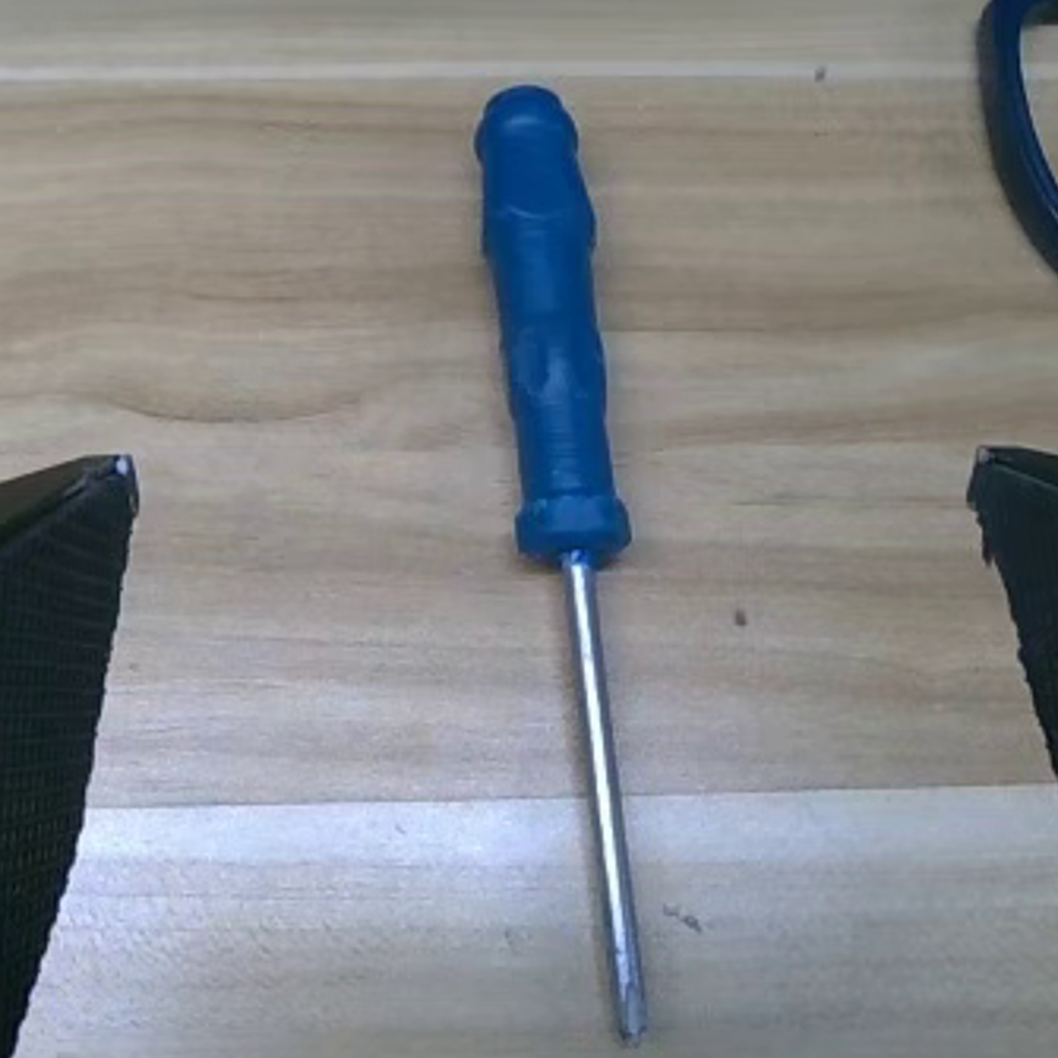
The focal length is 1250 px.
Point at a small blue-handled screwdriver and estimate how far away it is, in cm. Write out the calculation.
Pixel: (535, 197)
Edge pixels: (523, 88), (629, 1039)
Apparent size = √((629 − 523)² + (1039 − 88)²) = 957 px
Physical size ≈ 15.8 cm
Depth = focal length × physical size / apparent size = 1250 × 15.8 / 957 = 20.6 cm
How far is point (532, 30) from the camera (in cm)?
25.6
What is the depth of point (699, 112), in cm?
24.9
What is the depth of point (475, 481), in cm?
21.6
